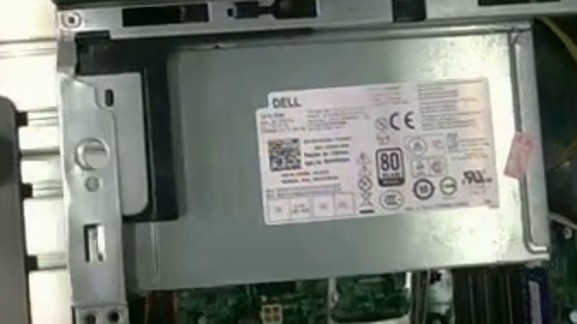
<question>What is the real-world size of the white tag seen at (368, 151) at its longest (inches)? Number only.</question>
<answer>3.0</answer>
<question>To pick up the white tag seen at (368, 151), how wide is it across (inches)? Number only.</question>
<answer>1.6</answer>
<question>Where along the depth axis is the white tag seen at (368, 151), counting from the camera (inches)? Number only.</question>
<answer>8.7</answer>
